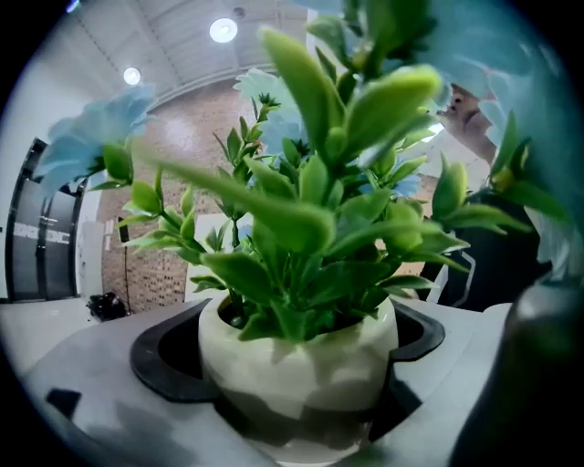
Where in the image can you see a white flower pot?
[297, 378]

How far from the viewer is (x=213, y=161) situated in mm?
1722

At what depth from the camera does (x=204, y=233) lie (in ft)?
4.866

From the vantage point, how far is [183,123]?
187.9 centimetres

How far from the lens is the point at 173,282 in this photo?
4.750ft

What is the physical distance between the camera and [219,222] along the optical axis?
1.527 m

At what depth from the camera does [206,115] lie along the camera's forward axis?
190.4 cm

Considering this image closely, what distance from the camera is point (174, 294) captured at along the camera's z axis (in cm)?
142.2
